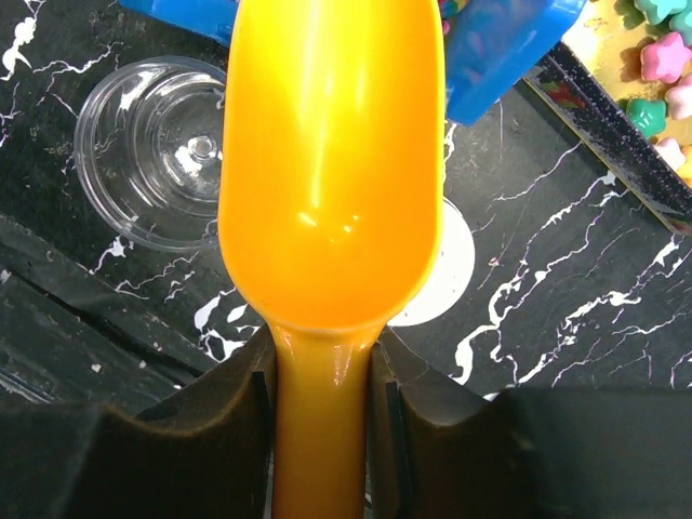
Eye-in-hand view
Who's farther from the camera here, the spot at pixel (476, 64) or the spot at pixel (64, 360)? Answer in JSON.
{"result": "spot at pixel (64, 360)"}
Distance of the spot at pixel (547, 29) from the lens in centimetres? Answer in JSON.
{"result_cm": 14.4}
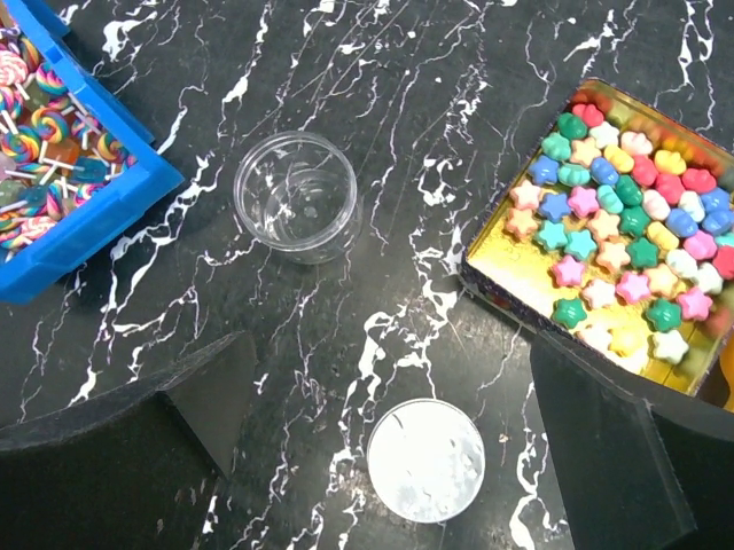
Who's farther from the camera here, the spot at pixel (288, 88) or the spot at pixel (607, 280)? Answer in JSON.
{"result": "spot at pixel (288, 88)"}
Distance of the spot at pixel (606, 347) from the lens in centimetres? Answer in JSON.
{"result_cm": 34.4}
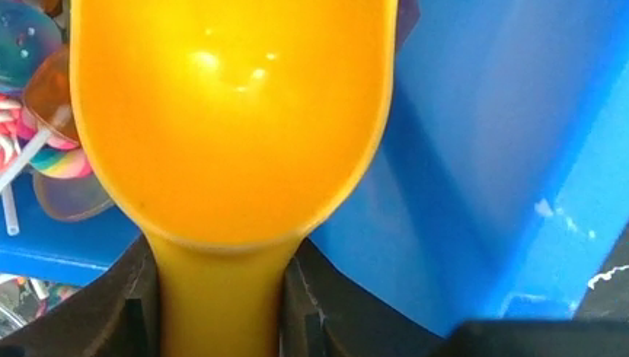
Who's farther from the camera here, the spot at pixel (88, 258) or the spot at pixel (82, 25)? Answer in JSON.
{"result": "spot at pixel (88, 258)"}
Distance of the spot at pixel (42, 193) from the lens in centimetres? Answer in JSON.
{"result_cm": 15.3}
